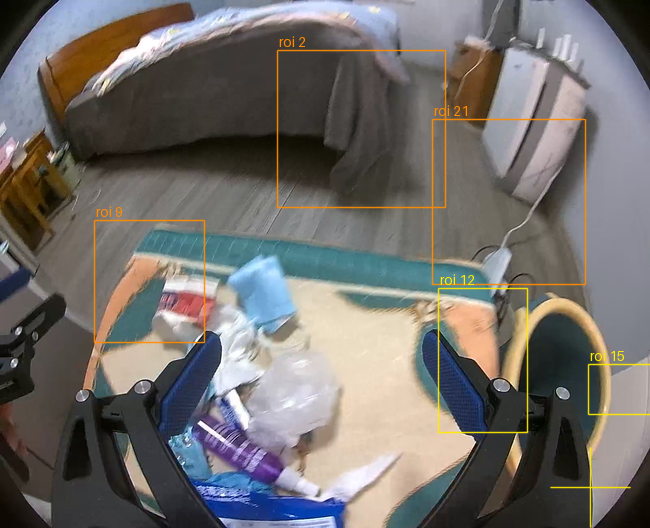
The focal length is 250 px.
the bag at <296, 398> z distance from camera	17.7 centimeters.
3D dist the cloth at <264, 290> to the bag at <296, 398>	11.1 centimeters.
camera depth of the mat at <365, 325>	25.3 centimeters.
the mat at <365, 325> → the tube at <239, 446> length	17.4 centimeters.
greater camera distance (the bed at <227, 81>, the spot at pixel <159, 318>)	The bed at <227, 81>.
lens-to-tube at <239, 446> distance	16.7 centimeters.
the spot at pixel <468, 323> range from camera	24.3 centimeters.
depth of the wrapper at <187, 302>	24.1 centimeters.
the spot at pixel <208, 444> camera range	17.3 centimeters.
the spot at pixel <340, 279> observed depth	27.6 centimeters.
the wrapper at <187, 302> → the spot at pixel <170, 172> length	84.6 centimeters.
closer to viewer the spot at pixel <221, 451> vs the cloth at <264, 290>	The spot at pixel <221, 451>.
